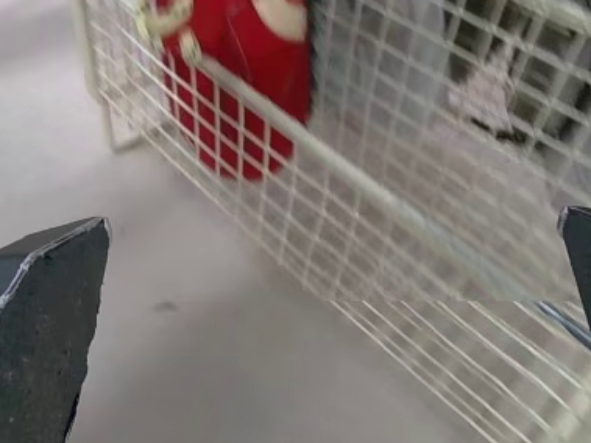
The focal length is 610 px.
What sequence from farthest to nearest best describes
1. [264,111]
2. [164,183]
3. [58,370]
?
[164,183]
[264,111]
[58,370]

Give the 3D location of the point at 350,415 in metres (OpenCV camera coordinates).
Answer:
(0.020, 0.071, 0.232)

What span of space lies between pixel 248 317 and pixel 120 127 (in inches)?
5.13

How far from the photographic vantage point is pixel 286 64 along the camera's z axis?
221 millimetres

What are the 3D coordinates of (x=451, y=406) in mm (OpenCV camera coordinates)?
(58, 69, 237)

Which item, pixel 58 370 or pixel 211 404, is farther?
pixel 211 404

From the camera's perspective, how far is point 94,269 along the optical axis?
0.315 ft

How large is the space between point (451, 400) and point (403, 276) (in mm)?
56

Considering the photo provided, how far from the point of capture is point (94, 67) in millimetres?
288

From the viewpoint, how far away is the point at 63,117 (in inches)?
12.57

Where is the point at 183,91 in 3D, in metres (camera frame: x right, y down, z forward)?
(-0.044, -0.051, 0.238)

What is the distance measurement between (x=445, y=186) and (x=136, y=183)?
0.153 m

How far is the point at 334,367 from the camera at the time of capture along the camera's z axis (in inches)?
9.59

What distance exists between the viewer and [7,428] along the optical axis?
6.7 centimetres

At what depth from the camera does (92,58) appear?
288 mm

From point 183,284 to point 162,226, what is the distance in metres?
0.033

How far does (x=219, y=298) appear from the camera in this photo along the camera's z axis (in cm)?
25.8

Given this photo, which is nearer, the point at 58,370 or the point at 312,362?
the point at 58,370

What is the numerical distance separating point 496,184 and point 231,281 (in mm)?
145

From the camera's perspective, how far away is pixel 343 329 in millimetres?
254

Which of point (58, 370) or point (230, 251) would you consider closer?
point (58, 370)

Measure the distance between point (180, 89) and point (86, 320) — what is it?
0.527 ft

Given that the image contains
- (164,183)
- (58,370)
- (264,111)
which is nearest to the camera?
(58,370)
